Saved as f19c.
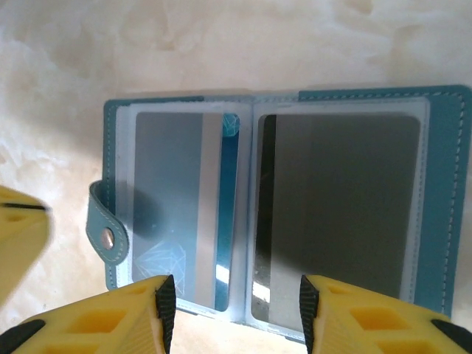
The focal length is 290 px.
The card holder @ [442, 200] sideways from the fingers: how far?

Right: 7.2 cm.

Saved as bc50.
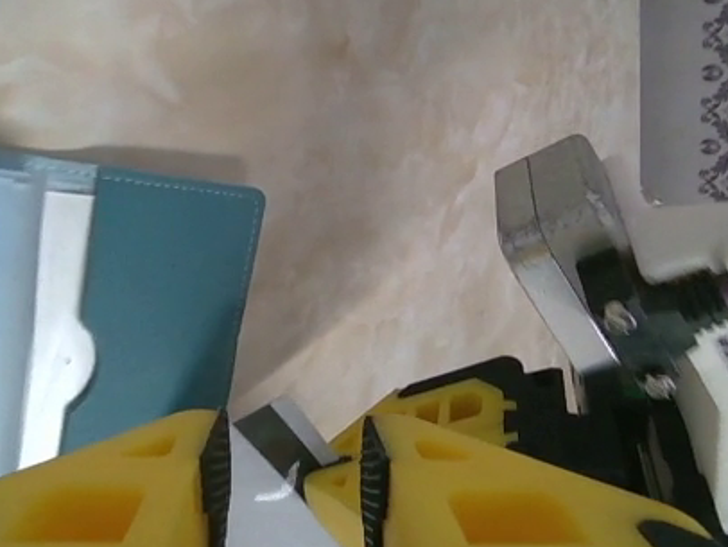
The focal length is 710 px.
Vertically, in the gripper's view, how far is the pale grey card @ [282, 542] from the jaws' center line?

Down: 12.6 cm.

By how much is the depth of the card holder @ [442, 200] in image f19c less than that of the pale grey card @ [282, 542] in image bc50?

12.1 cm.

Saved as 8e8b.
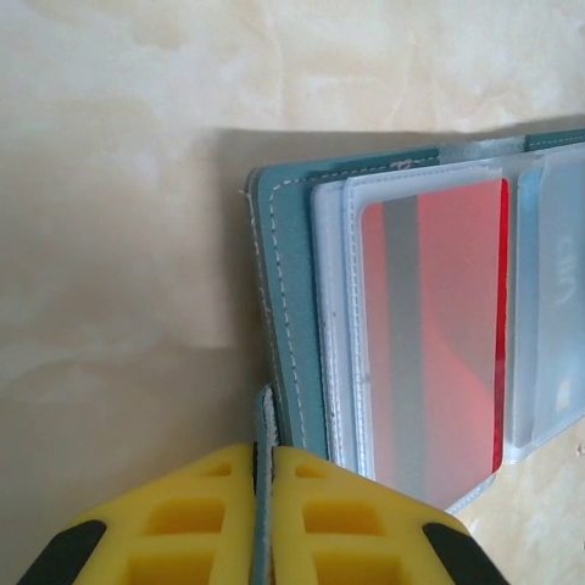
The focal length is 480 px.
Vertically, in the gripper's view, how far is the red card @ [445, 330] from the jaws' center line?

Up: 1.4 cm.

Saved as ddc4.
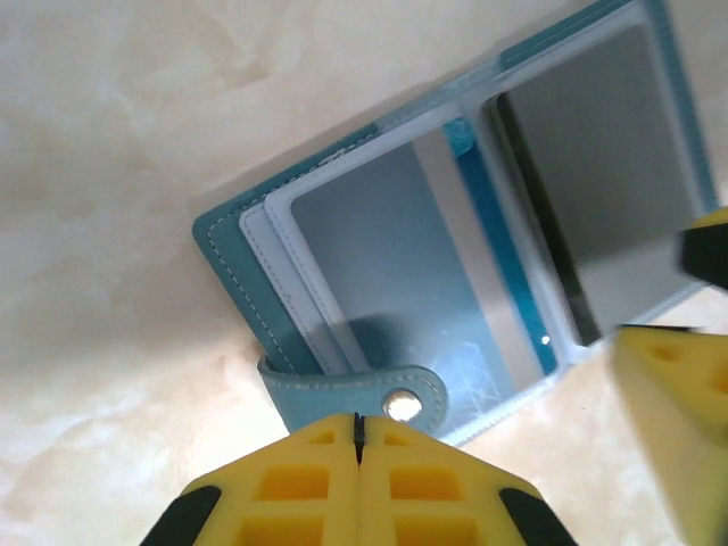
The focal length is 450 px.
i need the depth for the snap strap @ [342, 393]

~11.7 cm.

